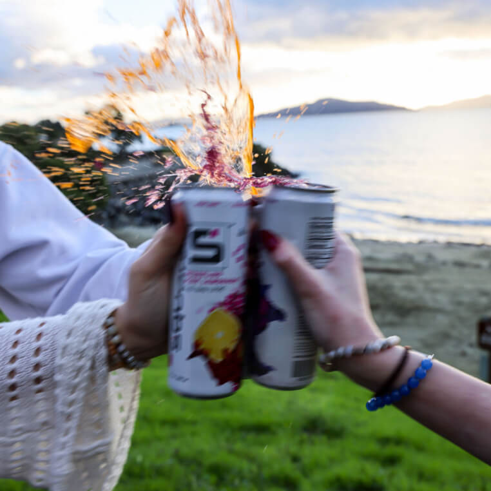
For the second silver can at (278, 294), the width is 0.051m.
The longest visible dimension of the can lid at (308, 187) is 0.051m.
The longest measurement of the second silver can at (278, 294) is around 0.158m.
